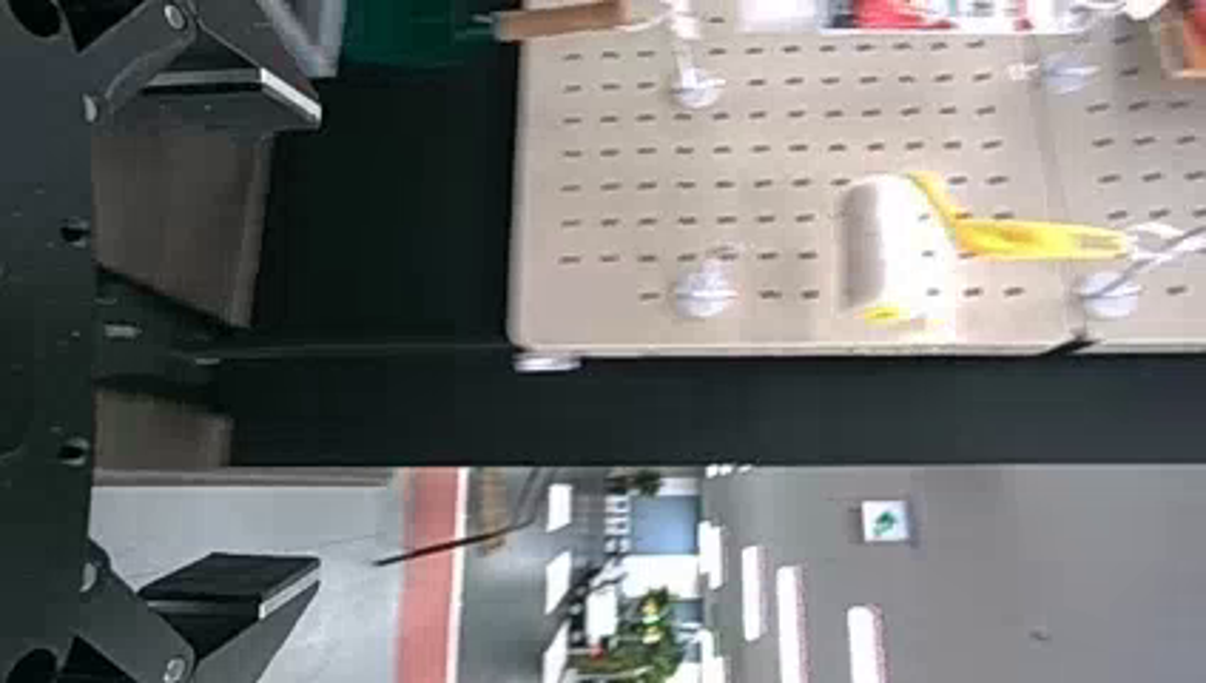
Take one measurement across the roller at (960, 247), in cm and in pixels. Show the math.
True span ≈ 16.6 cm
Endpoints: (840, 247), (1130, 247)
Span in pixels = 1130 − 840 = 290 px
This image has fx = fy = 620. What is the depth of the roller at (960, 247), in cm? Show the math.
Depth = focal length × true span ÷ span in pixels = 620 × 16.6 ÷ 290 = 35.5 cm
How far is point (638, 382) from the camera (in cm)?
49.3
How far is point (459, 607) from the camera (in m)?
3.180
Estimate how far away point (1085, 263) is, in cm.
44.3
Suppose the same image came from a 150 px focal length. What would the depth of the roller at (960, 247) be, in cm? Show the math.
Depth = focal length × true span ÷ span in pixels = 150 × 16.6 ÷ 290 = 8.6 cm
